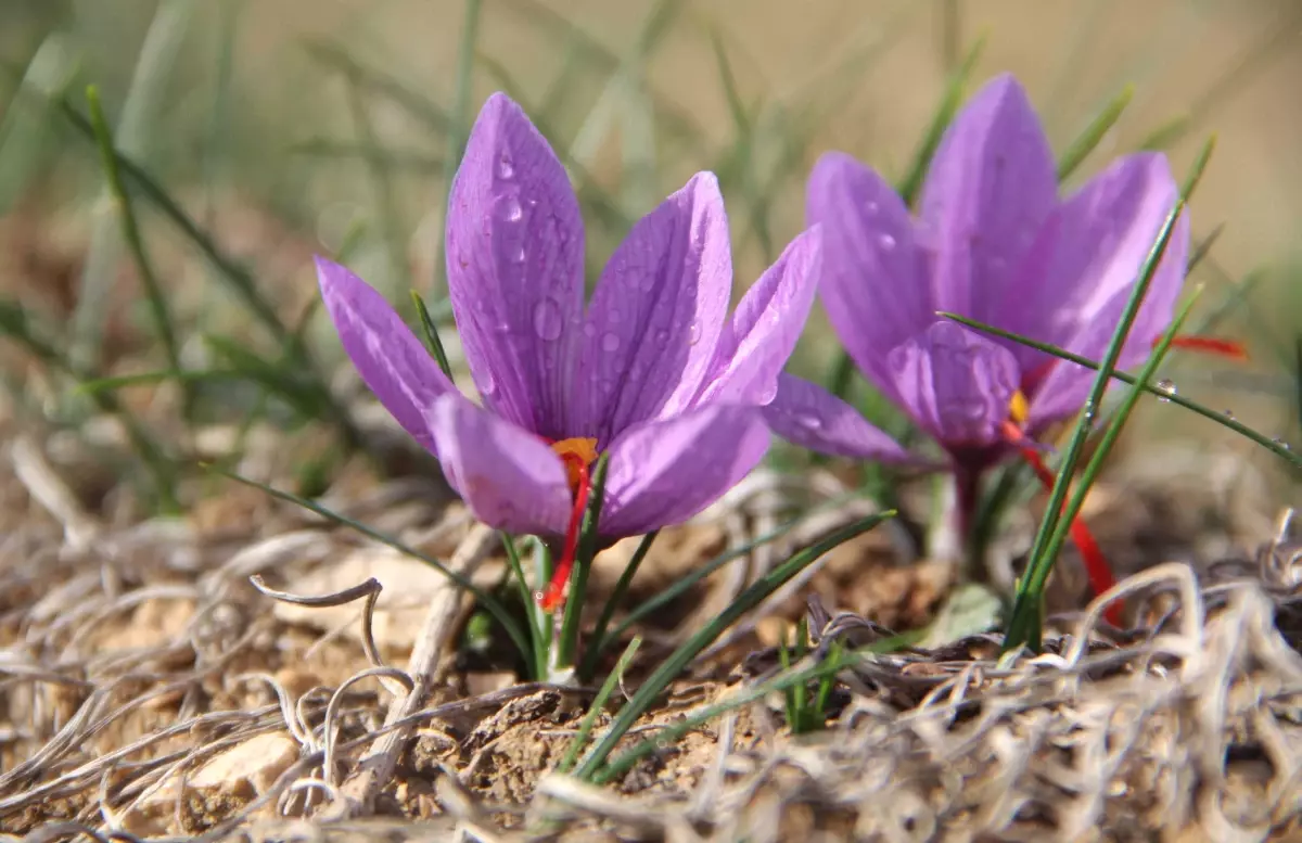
* **distance camera to the second purple crocus flower @ x=582, y=355:** 183 mm
* **the crocus petal @ x=517, y=268 width (real):** 14 mm
* **width of the second purple crocus flower @ x=582, y=355 in scene:** 48 mm
* **distance camera to the blade of grass @ x=1095, y=396:** 176 mm
* **the blade of grass @ x=1095, y=396 long side:** 56 mm
